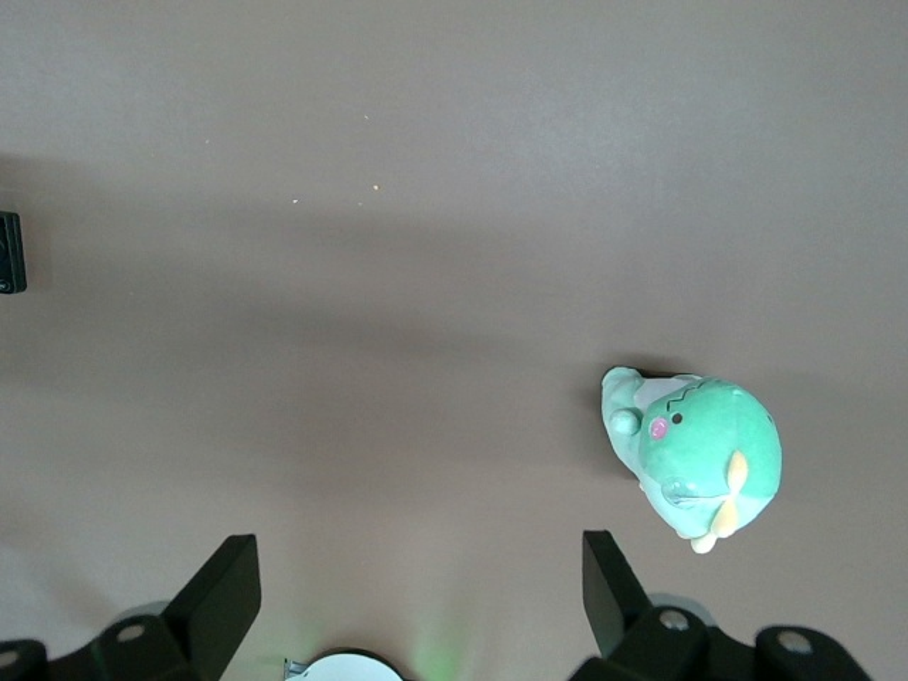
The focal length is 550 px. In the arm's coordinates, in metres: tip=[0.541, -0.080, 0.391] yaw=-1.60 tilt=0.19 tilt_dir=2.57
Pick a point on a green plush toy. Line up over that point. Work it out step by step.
Green plush toy: pixel (698, 440)
Spot straight below the gripper: (480, 293)
Offset right in the image ~ 0.164 m
Offset up in the image ~ -0.076 m
Image right, in the arm's axes = (cos(yaw), sin(yaw)) = (cos(-1.60), sin(-1.60)) = (-0.029, -1.000)
Image up, in the arm's axes = (-sin(yaw), cos(yaw)) = (1.000, -0.029)
Move = offset right * image right + offset up * image up = 0.164 * (-0.029, -1.000) + (-0.076) * (1.000, -0.029) = (-0.081, -0.162) m
Target = tip + move = (0.541, -0.080) + (-0.081, -0.162) = (0.460, -0.242) m
Distance to move = sqrt((-0.081)**2 + (-0.162)**2) = 0.181 m
Already lined up (within 0.02 m)? 0.181 >= 0.02, so no
